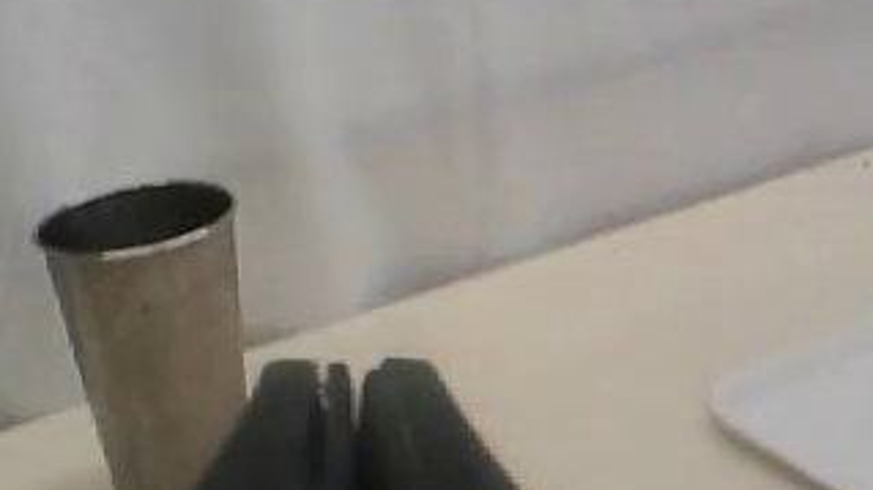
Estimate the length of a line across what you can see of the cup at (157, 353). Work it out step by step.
Actual size ~ 7.1 cm
Opposite edges: (81, 376), (241, 328)
Size in the image = sqrt((241 - 81)**2 + (376 - 328)**2) = 167 px
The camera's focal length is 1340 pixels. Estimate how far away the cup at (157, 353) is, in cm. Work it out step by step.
Distance from the camera = focal length * actual size / size in the image = 1340 * 7.1 / 167 = 57.0 cm
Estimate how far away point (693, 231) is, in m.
0.864
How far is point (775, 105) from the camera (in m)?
0.929
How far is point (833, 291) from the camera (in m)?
0.753
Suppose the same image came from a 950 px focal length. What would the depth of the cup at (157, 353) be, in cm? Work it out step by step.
Distance from the camera = focal length * actual size / size in the image = 950 * 7.1 / 167 = 40.4 cm
